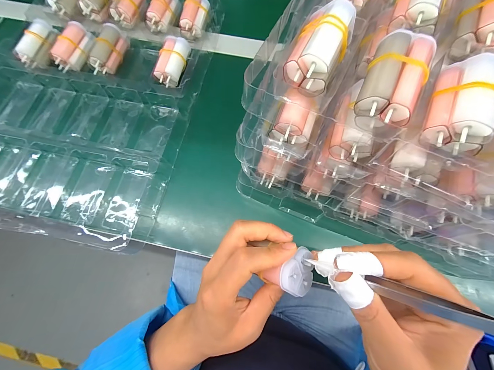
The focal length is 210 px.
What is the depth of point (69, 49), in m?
0.288
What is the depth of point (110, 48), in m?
0.287
